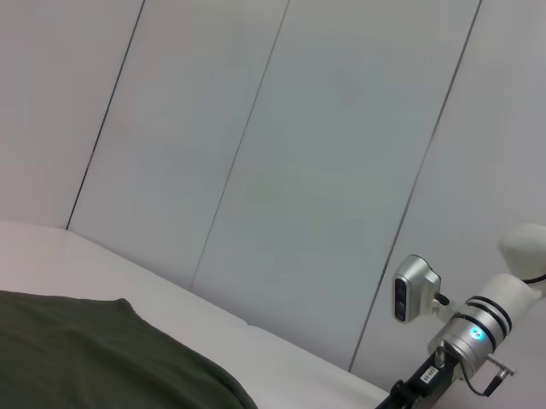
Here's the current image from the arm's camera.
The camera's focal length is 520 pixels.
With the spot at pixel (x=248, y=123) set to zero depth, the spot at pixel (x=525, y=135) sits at -238 millimetres.
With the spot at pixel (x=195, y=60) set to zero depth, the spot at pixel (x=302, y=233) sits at -165 millimetres.
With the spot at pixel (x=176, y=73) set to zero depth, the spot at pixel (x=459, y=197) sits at -305 millimetres.
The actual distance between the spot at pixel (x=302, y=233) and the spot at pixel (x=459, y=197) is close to 293 millimetres.
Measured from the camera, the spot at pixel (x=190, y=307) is 976 millimetres away.
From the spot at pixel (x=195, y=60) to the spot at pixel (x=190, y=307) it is 556 millimetres.
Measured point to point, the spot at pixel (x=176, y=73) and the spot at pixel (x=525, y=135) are 740 millimetres apart.
